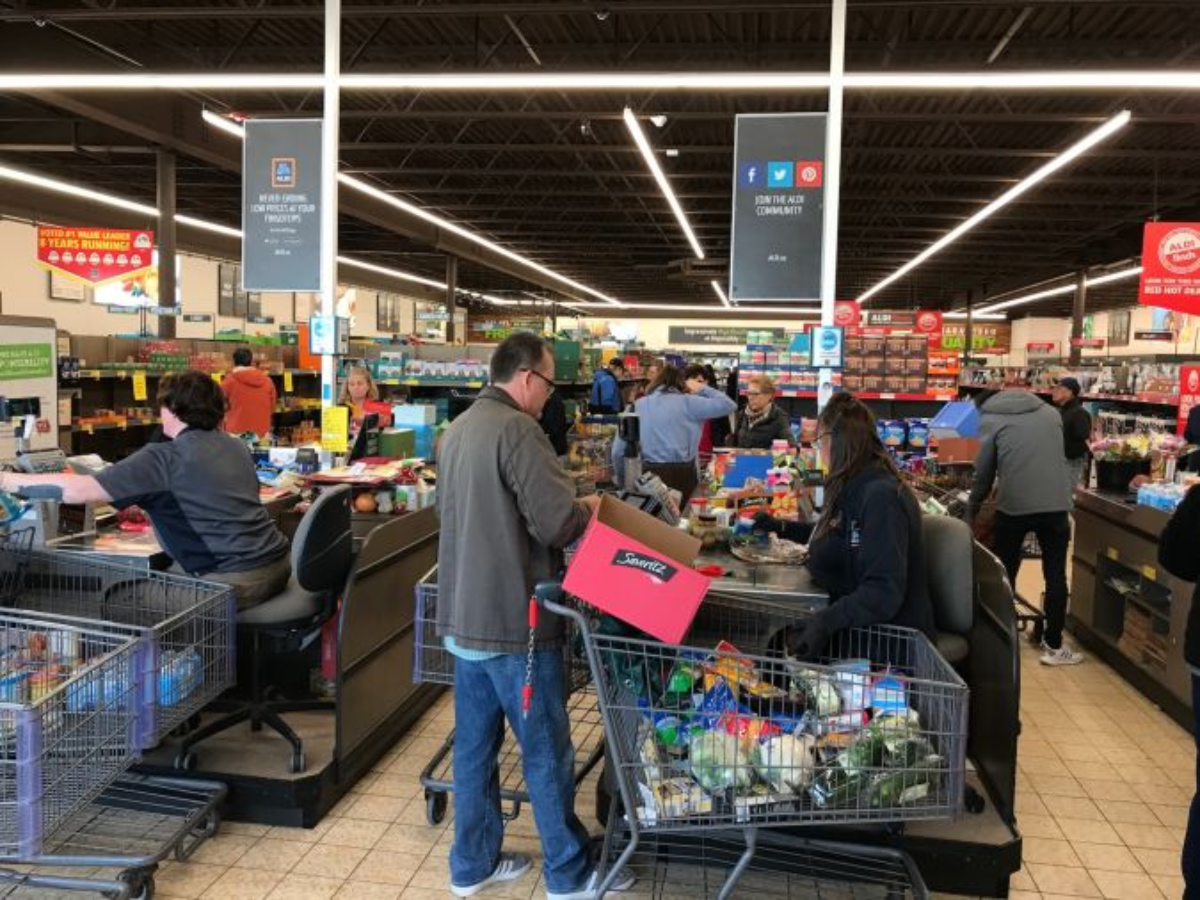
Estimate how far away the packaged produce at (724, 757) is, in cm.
266.2
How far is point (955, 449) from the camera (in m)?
7.31
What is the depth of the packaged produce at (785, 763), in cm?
266.0
